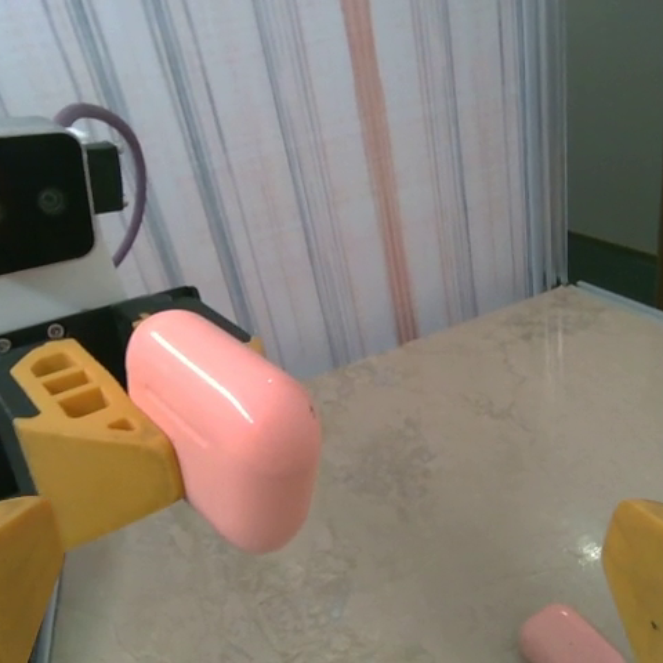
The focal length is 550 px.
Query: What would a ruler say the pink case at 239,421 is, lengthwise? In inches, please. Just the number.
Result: 2
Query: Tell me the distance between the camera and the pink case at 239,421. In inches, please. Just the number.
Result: 4
